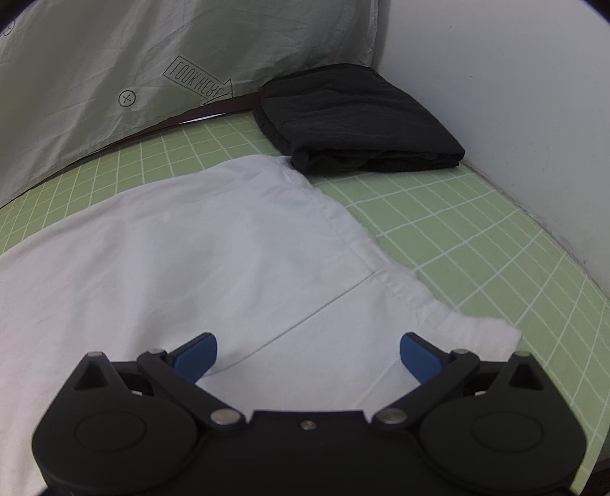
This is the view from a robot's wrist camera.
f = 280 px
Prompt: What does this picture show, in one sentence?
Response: A black gripper with blue-padded fingers is in front of a white cloth spread on a green gridded surface, with a folded black fabric item behind it, a grey printed sheet at the back and a pale wall on the right.

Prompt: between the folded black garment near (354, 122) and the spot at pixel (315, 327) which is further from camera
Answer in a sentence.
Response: Between the spot at pixel (315, 327) and the folded black garment near (354, 122), the one that lies farther from the camera is the folded black garment near (354, 122).

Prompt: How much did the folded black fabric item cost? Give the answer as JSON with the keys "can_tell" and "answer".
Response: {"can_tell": false, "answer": "The photo doesn't show what the folded black fabric item cost."}

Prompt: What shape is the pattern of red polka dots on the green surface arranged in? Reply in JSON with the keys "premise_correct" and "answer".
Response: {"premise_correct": false, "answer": "The green surface has no red polka dots; it is patterned with a grid of pale lines."}

